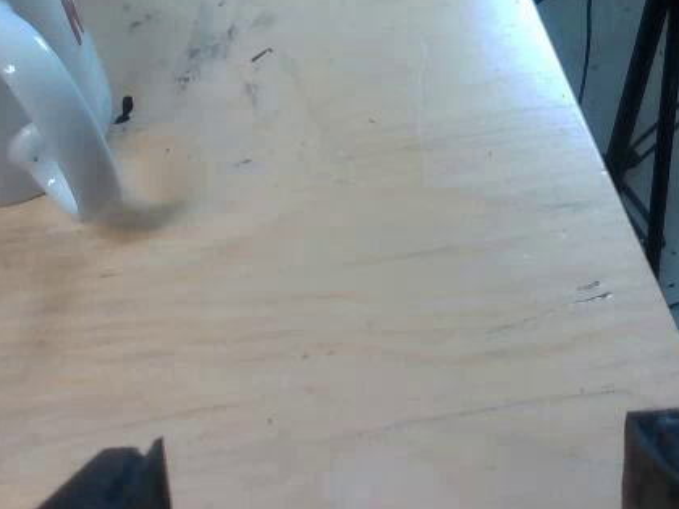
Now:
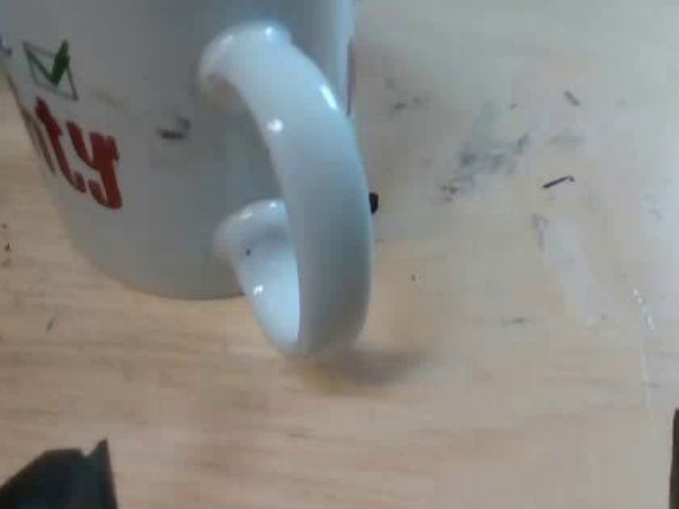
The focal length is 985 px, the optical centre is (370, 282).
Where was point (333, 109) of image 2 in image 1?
[46, 51]
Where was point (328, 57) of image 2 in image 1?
[41, 11]
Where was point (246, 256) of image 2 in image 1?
[35, 162]
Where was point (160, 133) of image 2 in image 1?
out of view
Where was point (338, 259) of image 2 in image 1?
[81, 148]
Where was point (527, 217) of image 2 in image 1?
[243, 86]
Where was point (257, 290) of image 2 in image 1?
[51, 182]
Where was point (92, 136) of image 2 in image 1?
out of view
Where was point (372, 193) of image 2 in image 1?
[126, 96]
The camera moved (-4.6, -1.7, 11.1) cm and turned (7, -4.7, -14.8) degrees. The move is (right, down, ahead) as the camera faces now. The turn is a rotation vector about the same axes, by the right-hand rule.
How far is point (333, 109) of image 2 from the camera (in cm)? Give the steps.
Same point in image 1: (46, 51)
Lens distortion: small
Corrected for the turn = (46, 51) rotated by (-7, 4.7, 14.8) degrees = (190, 116)
Parallax in x = 190 − 333 = -143 px
Pixels from centre = 190 − 370 = -180 px
Depth = (focal length × move right − pixels from centre × move ahead) ÷ parallax = (985 × (-4.6) − (-180) × 11.1) ÷ (-143) = (-4531 − (-1998)) ÷ (-143) = -2533 ÷ (-143) = 17.7 cm
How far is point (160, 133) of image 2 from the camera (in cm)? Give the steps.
Same point in image 1: out of view, so can't triangulate
Depth by eye ≈ 20.6 cm
